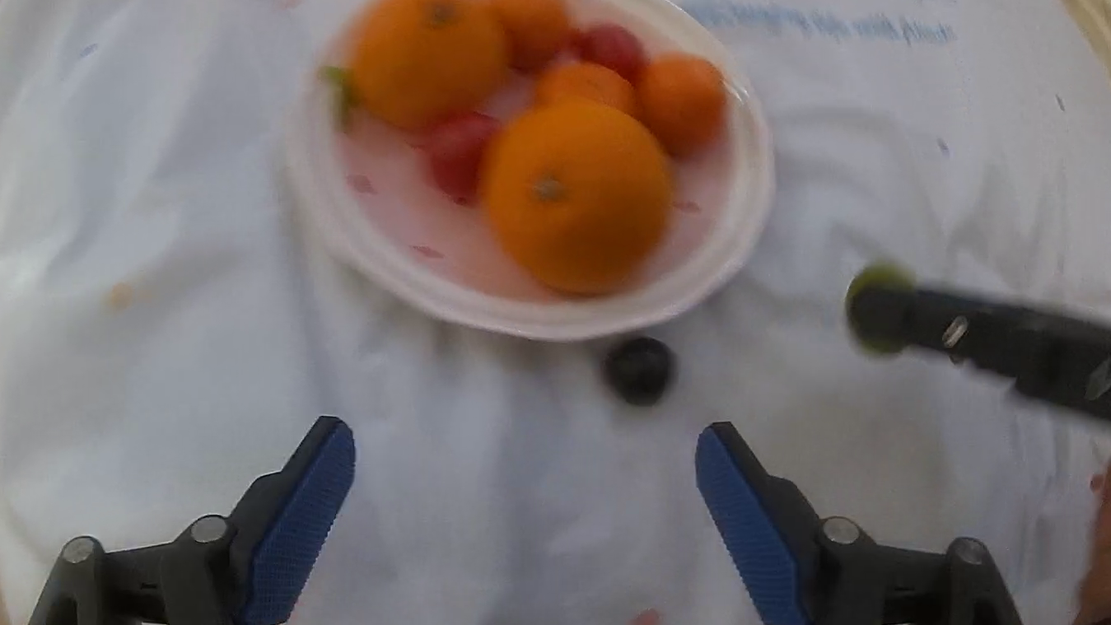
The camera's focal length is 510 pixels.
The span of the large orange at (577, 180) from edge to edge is 6 centimeters.
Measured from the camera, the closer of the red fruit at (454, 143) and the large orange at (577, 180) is the large orange.
